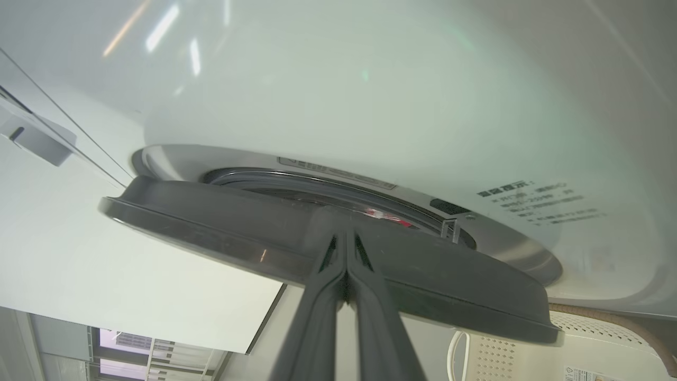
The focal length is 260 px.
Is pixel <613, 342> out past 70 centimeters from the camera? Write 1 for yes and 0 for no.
0
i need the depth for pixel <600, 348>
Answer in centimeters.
Relative to the camera, pixel <600, 348> sits at a depth of 40.1 centimeters.
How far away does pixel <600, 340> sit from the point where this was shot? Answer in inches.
The camera is separated from pixel <600, 340> by 15.9 inches.
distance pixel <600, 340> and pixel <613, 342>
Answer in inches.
The distance from pixel <600, 340> to pixel <613, 342> is 0.7 inches.
